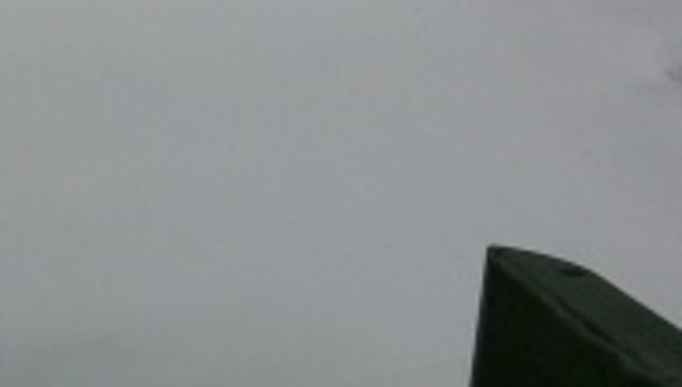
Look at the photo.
What's the depth of the point at 274,86 in this frame? Measure in inches. Round it.
approx. 10 inches

What's the depth of the point at 617,49 in this frame? Measure in inches. Round it.
approx. 13 inches

What's the depth of the point at 182,222 in this frame? Measure in inches. Round it.
approx. 8 inches

What's the depth of the point at 521,204 in this frame? Measure in inches. Round it.
approx. 10 inches

What's the depth of the point at 256,160 in this frame? Measure in inches. Round it.
approx. 9 inches

What's the depth of the point at 101,186 in this frame? Measure in inches. Round it.
approx. 8 inches

How far apart are the point at 101,186 and the point at 521,204 in real space, point to point? Measure in inches. Round it.
approx. 5 inches

Is it more than 20 inches from the camera to the point at 506,112?
no

